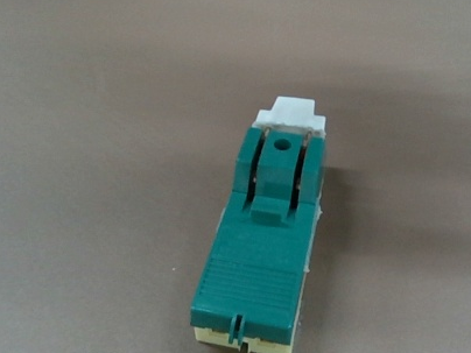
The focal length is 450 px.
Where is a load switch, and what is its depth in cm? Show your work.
Pixel: (262, 237)
Endpoints: (221, 214), (315, 233)
Apparent span = sqrt((315 - 221)**2 + (233 - 214)**2) = 96 px
Real span ~ 4.5 cm
Depth = focal length * real span / apparent span = 450 * 4.5 / 96 = 21.1 cm
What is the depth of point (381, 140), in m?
0.305
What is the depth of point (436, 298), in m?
0.224
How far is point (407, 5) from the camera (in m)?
0.443
